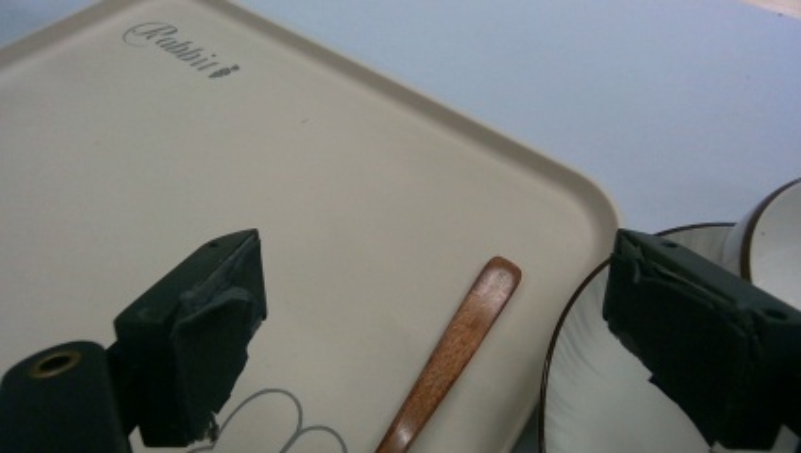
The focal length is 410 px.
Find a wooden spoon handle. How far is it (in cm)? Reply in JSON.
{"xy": [494, 287], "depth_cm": 17.6}
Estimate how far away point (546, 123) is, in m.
0.241
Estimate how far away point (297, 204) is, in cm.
20.9
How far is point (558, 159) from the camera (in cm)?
20.9
